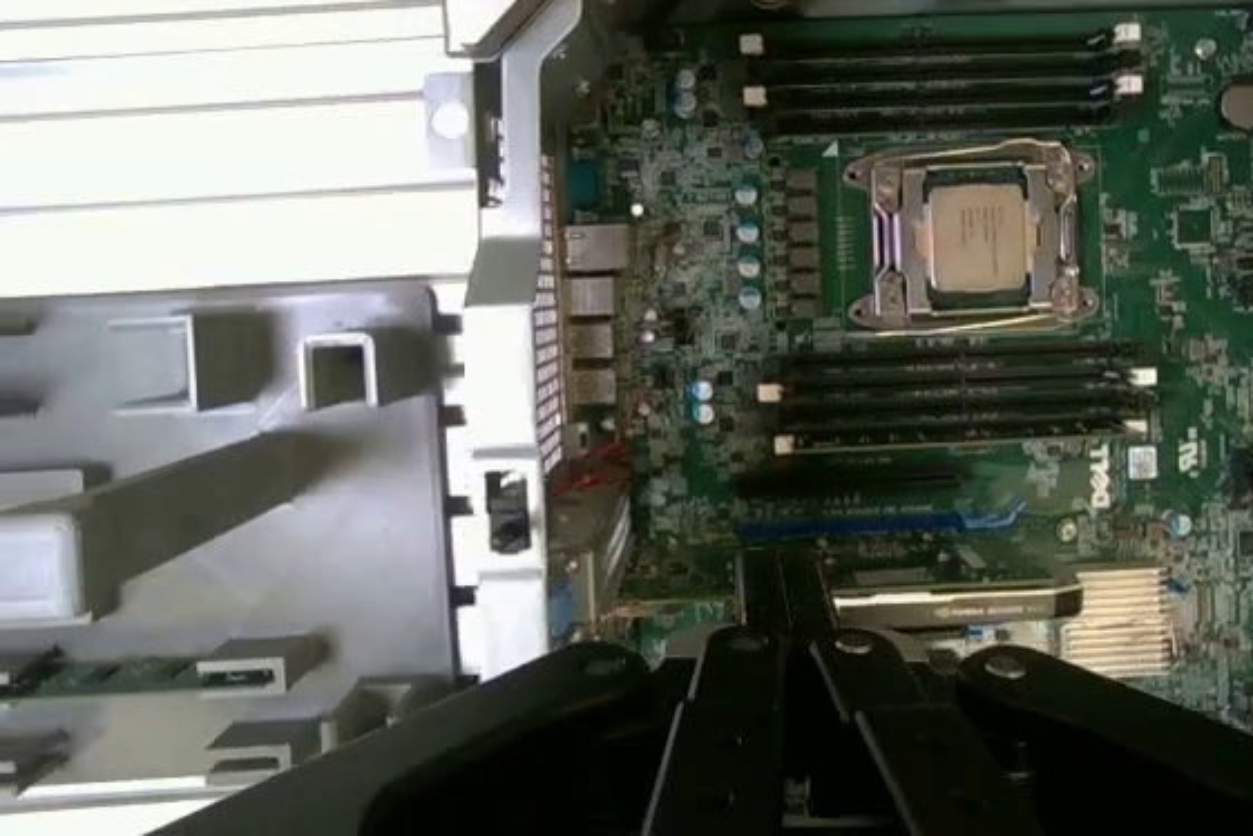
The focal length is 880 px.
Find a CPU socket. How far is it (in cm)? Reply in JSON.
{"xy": [974, 222], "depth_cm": 35.1}
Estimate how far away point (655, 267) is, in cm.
35.8
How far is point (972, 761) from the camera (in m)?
0.08
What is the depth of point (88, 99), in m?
0.38
